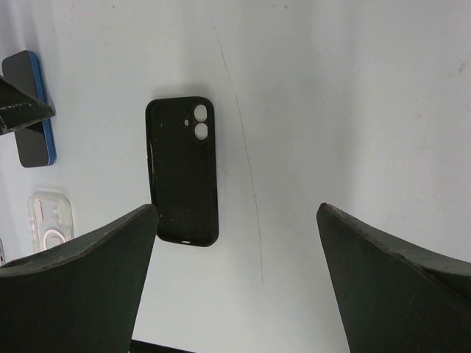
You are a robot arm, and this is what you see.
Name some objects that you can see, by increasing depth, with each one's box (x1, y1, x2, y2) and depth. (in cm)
1. black phone case: [146, 97, 219, 246]; 30.0 cm
2. clear phone case: [28, 192, 74, 252]; 40.3 cm

